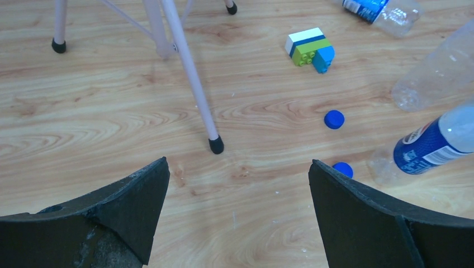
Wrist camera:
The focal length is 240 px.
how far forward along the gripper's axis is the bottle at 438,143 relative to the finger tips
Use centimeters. 6.8 cm.
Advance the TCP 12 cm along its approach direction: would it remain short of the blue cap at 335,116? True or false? True.
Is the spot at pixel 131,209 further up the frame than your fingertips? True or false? False.
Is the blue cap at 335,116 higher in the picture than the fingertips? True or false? True.
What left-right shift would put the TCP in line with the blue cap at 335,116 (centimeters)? 15.1 cm right.
